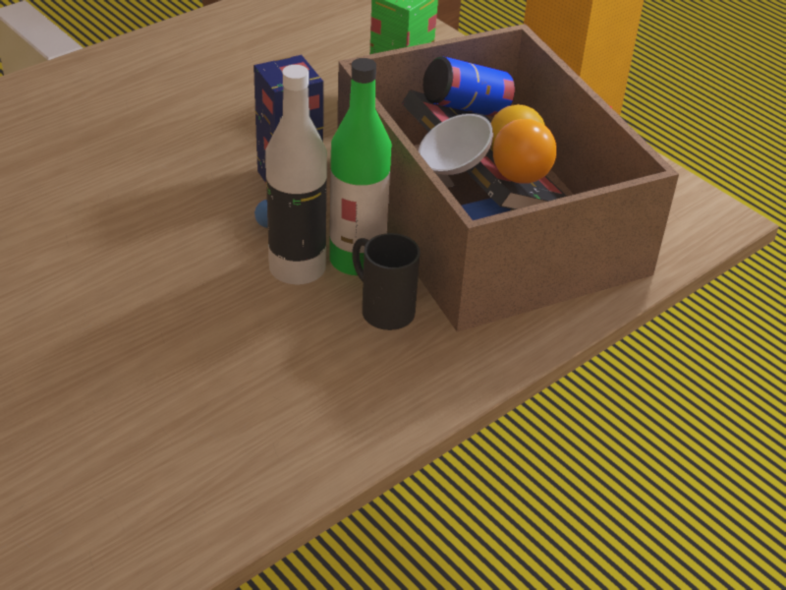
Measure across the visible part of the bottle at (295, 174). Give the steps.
Actual span ~ 7.4 cm
Endpoints: (266, 174), (326, 174)
Span in pixels = 326 - 266 = 60 px
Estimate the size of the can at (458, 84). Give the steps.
Actual span ~ 13.3 cm
Endpoints: (423, 76), (513, 98)
Span in pixels = sqrt((513 - 423)**2 + (98 - 76)**2) = 93 px
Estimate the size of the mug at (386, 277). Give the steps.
Actual span ~ 12.2 cm
Endpoints: (386, 233), (386, 329)
Span in pixels = 329 - 233 = 96 px
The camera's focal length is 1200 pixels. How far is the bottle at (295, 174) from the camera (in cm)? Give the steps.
Distance = focal length * actual span / span in pixels = 1200 * 7.4 / 60 = 148.0 cm
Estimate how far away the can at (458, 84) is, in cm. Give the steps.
Distance = focal length * actual span / span in pixels = 1200 * 13.3 / 93 = 171.6 cm
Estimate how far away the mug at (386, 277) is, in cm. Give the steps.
Distance = focal length * actual span / span in pixels = 1200 * 12.2 / 96 = 152.5 cm
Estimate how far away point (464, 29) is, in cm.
392.1
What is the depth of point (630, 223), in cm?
153.8
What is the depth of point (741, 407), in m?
2.71
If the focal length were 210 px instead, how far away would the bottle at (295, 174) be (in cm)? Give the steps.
Distance = focal length * actual span / span in pixels = 210 * 7.4 / 60 = 25.9 cm
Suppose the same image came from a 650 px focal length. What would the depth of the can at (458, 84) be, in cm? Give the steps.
Distance = focal length * actual span / span in pixels = 650 * 13.3 / 93 = 93.0 cm
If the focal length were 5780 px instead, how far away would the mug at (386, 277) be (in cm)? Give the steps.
Distance = focal length * actual span / span in pixels = 5780 * 12.2 / 96 = 734.5 cm
